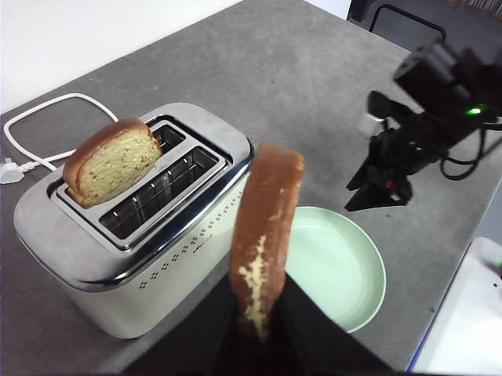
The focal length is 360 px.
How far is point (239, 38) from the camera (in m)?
0.907
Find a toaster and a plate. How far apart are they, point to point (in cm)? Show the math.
Toaster: pixel (128, 254), depth ≈ 32.8 cm
Plate: pixel (335, 262), depth ≈ 54.7 cm
Difference across the image ≈ 24.4 cm
Depth difference = 54.7 - 32.8 = 21.9 cm
Straight-line distance = sqrt(difference across the image^2 + depth difference^2) = sqrt(24.4^2 + 21.9^2) = 32.8 cm
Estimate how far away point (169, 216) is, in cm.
35.7
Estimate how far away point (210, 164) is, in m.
0.420
